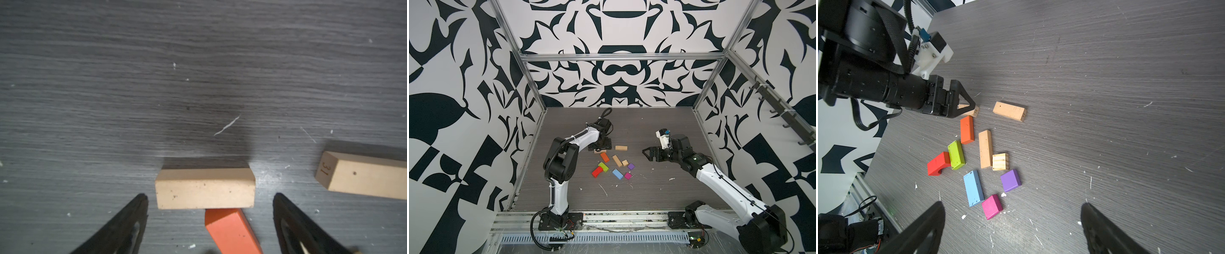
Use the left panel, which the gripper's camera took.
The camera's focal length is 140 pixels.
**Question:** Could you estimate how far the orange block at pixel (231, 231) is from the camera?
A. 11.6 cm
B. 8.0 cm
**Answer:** A

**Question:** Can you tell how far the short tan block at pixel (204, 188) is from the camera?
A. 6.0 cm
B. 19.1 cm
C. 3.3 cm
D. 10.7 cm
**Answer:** D

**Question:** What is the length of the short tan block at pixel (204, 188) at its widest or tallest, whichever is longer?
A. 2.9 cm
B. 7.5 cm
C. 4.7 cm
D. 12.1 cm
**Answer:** B

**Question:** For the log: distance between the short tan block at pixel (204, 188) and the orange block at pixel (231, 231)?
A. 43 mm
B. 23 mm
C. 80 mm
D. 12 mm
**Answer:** A

